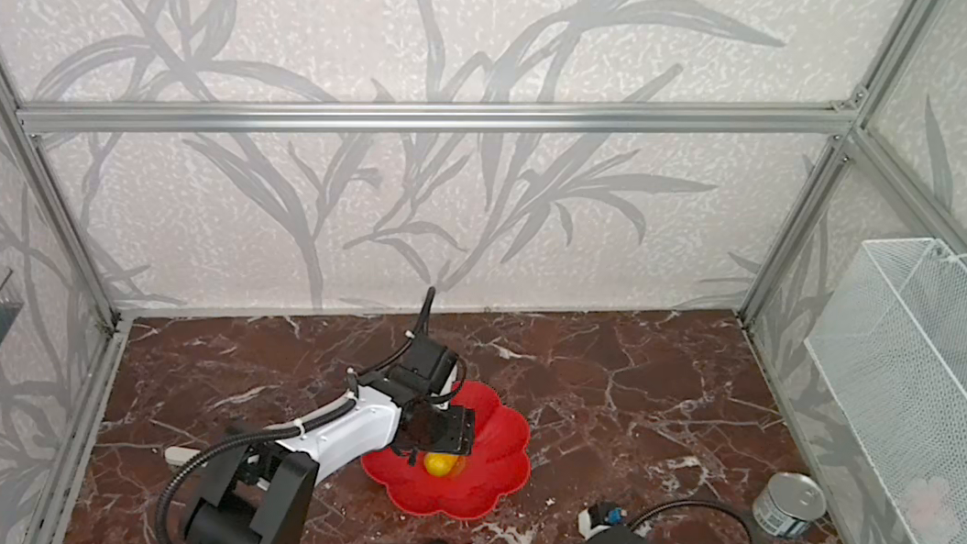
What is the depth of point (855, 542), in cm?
100.6
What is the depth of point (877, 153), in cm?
93.3
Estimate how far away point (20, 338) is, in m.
1.01
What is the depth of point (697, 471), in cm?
103.4
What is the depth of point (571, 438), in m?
1.07
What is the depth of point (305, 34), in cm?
89.5
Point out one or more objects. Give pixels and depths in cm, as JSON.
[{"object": "white wire mesh basket", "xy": [962, 461], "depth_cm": 79.2}]
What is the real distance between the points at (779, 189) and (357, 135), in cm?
68.4
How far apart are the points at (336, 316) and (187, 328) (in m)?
0.27
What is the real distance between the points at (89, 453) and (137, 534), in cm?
18.1
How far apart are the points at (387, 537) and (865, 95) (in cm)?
90.4
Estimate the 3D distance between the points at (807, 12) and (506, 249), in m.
0.52
